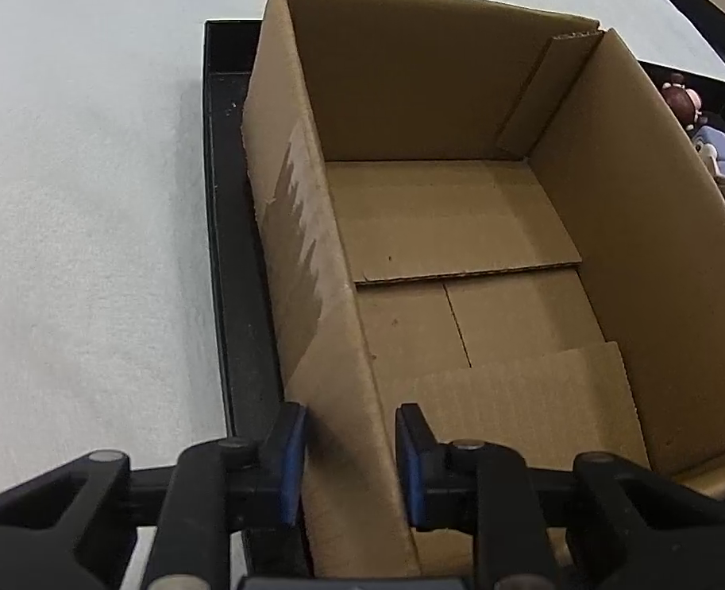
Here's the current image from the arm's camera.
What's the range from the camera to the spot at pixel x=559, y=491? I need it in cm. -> 9.4
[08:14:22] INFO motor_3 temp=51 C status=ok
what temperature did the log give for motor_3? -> the log gave 51 C for motor_3.
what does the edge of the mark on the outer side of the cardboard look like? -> jagged and torn
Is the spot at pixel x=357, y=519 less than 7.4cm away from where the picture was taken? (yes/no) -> no
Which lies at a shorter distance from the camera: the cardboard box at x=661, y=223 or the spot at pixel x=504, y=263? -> cardboard box at x=661, y=223
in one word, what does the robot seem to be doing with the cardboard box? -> grasping
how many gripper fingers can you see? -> two fingers
